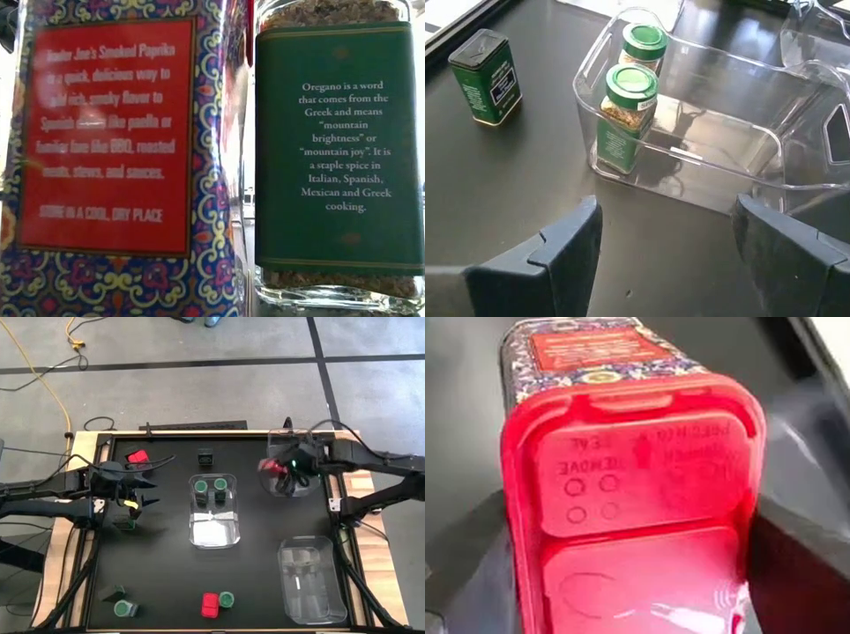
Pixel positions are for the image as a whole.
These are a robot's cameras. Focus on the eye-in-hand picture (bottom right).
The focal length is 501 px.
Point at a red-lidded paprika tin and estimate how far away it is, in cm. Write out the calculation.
Position in the image: (623, 478)
Opposite edges: (506, 506), (759, 482)
Span in pixels = sqrt((759 - 506)**2 + (506 - 482)**2) = 254 px
True span ~ 4.6 cm
Depth = focal length * true span / span in pixels = 501 * 4.6 / 254 = 9.1 cm
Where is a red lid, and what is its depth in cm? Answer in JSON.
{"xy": [523, 518], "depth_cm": 8.7}
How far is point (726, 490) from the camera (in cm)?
8.9
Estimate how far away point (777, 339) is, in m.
0.409
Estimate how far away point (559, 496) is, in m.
0.085
